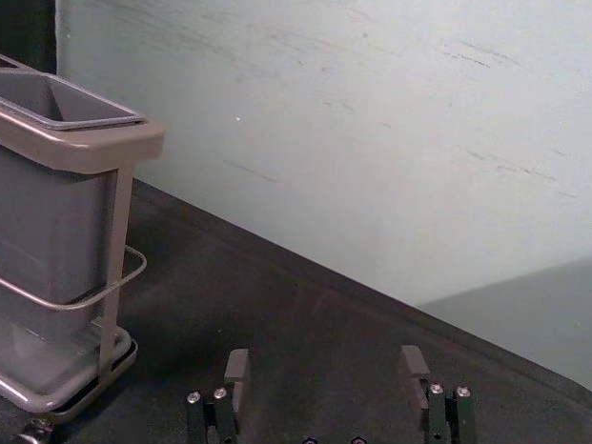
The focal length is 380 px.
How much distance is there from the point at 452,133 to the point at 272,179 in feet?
1.101

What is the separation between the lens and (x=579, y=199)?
1.891 feet

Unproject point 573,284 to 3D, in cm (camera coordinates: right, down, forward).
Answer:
(46.7, 10.5, 62.3)

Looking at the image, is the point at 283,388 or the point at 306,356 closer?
the point at 283,388

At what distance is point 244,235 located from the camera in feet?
1.412

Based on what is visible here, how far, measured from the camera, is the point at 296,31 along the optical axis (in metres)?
0.629

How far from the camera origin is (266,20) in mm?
638

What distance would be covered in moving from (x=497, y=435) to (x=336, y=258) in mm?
480

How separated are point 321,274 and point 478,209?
368 mm

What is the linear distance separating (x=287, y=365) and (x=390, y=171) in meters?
0.458

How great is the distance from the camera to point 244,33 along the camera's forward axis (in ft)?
2.157

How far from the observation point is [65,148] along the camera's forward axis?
0.432ft

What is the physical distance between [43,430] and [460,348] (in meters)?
0.347

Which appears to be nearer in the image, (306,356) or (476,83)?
(306,356)

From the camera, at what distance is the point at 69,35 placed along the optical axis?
76.8 centimetres

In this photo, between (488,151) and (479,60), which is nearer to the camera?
(479,60)

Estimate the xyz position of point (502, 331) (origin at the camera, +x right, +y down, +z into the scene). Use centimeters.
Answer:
(38.7, 20.4, 69.4)

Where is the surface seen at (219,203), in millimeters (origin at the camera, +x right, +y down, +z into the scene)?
(-162, -39, 799)

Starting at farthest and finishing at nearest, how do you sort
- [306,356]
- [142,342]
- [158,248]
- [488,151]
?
[488,151] → [158,248] → [306,356] → [142,342]

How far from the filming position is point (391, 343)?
347 mm

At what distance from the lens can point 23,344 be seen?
22.0cm

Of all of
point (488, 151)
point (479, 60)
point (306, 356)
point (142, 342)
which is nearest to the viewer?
point (142, 342)

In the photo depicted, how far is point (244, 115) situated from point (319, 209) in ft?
0.751
